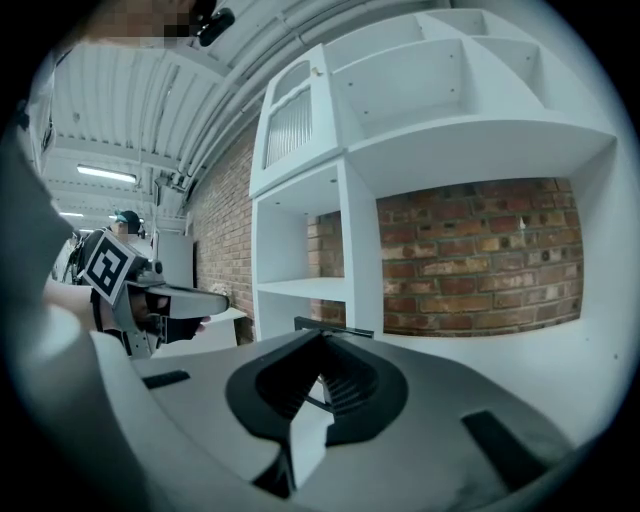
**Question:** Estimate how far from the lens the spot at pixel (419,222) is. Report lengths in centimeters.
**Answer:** about 43.4 centimeters

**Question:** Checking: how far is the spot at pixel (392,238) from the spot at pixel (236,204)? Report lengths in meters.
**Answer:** about 1.218 meters

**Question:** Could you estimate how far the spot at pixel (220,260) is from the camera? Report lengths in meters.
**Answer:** about 1.290 meters

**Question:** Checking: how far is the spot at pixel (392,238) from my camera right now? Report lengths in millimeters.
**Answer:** about 483 millimeters

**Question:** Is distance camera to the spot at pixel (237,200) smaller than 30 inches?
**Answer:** nope

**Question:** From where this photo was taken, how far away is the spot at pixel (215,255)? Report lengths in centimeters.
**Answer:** about 138.1 centimeters

